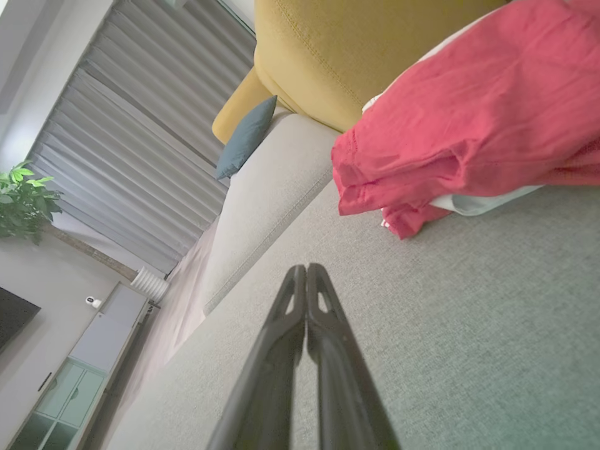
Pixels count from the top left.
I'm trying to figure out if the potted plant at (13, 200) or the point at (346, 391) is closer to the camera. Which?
The point at (346, 391).
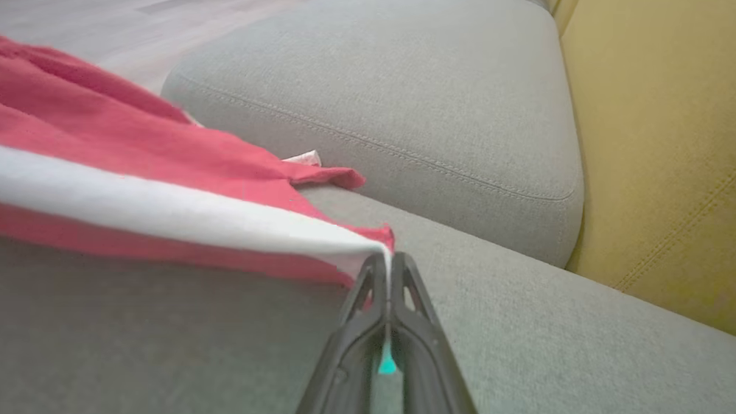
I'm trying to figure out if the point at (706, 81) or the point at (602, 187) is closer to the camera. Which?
The point at (706, 81).
